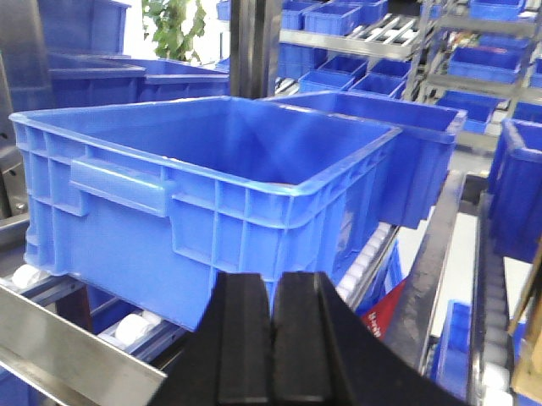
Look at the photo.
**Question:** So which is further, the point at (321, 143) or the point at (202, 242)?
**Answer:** The point at (321, 143).

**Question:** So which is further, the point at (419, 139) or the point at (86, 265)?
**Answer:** The point at (419, 139).

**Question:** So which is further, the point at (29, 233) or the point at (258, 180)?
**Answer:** The point at (258, 180).

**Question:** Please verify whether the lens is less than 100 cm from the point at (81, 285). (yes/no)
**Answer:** yes

